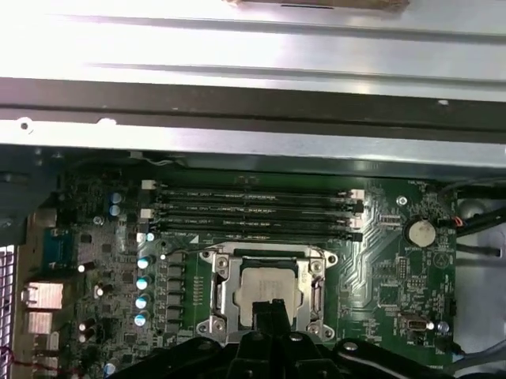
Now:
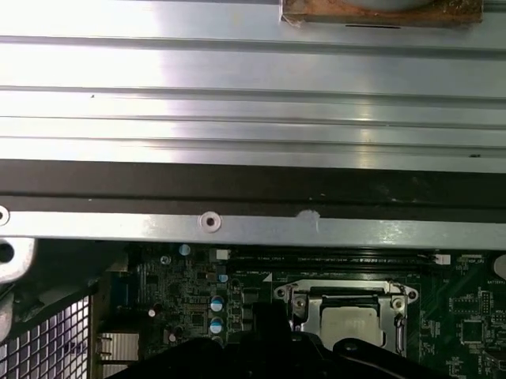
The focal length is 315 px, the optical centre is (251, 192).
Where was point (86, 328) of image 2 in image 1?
[11, 275]
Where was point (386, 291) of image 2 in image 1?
[306, 255]
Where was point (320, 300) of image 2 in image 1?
[240, 260]
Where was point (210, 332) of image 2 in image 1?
[138, 289]
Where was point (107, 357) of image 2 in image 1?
[33, 305]
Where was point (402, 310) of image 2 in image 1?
[320, 273]
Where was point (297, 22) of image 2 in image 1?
[233, 1]
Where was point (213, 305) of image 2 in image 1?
[139, 262]
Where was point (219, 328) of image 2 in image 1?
[144, 284]
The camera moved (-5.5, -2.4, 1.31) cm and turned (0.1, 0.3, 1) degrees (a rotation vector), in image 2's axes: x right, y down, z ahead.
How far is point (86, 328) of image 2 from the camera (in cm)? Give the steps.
In image 1: (11, 275)
Lens distortion: small
Corrected for the turn = (11, 275) rotated by (-0.1, -0.3, -1) degrees = (10, 280)
Disparity in x = 10 - 86 = -76 px
Pixels from centre = 10 - 251 = -241 px
Depth = (focal length * move right - pixels from centre * move ahead) / disparity = (315 * (-5.5) - (-241) * 1.31) / (-76) = (-1732.5 - (-315.71)) / (-76) = -1416.79 / (-76) = 18.6 cm
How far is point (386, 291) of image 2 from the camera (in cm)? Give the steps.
In image 1: (306, 255)
Lens distortion: small
Corrected for the turn = (306, 255) rotated by (-0.1, -0.3, -1) degrees = (305, 255)
Disparity in x = 305 - 386 = -81 px
Pixels from centre = 305 - 251 = 54 px
Depth = (focal length * move right - pixels from centre * move ahead) / disparity = (315 * (-5.5) - 54 * 1.31) / (-81) = (-1732.5 - 70.74) / (-81) = -1803.24 / (-81) = 22.3 cm
